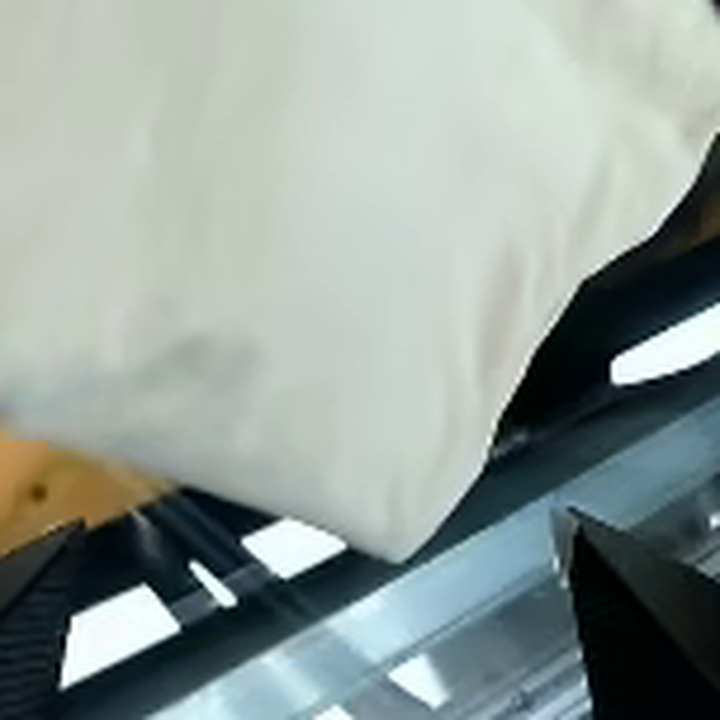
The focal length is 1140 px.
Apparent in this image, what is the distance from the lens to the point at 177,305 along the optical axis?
0.336m

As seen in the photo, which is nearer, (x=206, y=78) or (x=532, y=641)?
(x=206, y=78)

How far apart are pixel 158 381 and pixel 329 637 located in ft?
0.453

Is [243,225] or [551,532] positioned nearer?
[243,225]

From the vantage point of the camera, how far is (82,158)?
0.997 feet

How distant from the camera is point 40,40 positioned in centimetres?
28.7

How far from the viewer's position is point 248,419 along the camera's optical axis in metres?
0.368

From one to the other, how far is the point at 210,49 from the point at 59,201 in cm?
6.1

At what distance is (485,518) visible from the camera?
1.506 feet

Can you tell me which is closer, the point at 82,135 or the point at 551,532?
the point at 82,135

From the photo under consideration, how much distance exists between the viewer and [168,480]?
0.361m

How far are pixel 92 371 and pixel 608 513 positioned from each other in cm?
26.9

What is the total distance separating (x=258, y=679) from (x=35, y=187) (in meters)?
0.203

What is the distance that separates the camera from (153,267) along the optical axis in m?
0.327

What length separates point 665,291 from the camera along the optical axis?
1.647ft

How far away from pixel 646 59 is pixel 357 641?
24.4 centimetres

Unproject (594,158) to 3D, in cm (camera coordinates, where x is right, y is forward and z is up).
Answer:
(8.6, 42.5, 7.4)

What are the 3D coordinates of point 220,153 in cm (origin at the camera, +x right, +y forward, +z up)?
(-4.1, 33.0, 6.0)

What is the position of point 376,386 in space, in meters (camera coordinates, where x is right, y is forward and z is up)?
(0.006, 0.394, -0.009)

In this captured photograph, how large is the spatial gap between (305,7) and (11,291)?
0.389 feet

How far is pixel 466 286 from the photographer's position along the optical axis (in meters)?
0.407
